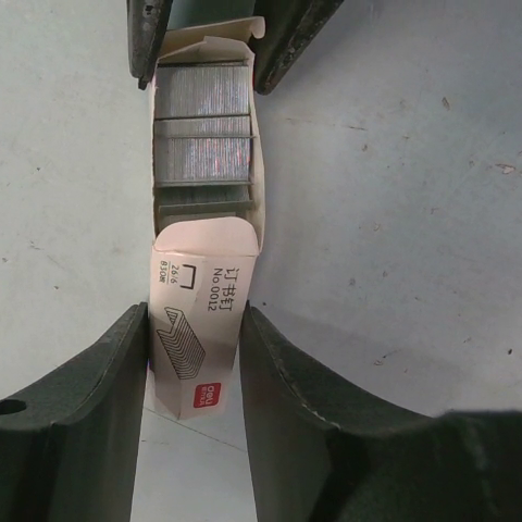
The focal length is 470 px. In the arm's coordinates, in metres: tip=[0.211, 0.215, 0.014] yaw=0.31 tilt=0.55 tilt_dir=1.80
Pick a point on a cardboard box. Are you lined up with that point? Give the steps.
Cardboard box: pixel (204, 249)
Spot straight below the gripper: (192, 314)
Offset right in the picture ≈ 0.003 m
Offset up in the picture ≈ 0.026 m
Picture right, in the arm's axes = (cos(yaw), sin(yaw)) = (cos(0.31), sin(0.31)) = (0.952, 0.305)
Picture up, in the arm's axes = (-sin(yaw), cos(yaw)) = (-0.305, 0.952)
Move = offset right × picture right + offset up × picture up = 0.003 × (0.952, 0.305) + 0.026 × (-0.305, 0.952) = (-0.005, 0.026) m
New position = tip + move = (0.211, 0.215) + (-0.005, 0.026) = (0.206, 0.241) m
Length of the move = √((-0.005)² + 0.026²) = 0.026 m
Lined up (within 0.02 m)? 0.026 ≥ 0.02, so no
